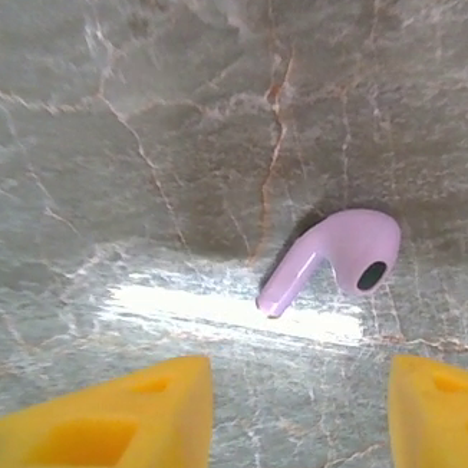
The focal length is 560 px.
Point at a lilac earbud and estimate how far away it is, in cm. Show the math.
Location: (336, 257)
Edge pixels: (269, 274), (401, 238)
Size in the image = √((401 - 269)² + (274 - 238)²) = 137 px
True size ≈ 2.8 cm
Distance from the camera = focal length · true size / size in the image = 560 · 2.8 / 137 = 11.4 cm
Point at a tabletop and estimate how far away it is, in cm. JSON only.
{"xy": [49, 45], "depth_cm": 10.0}
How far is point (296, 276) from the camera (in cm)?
11.2
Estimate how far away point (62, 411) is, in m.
0.071
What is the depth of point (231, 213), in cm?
11.0
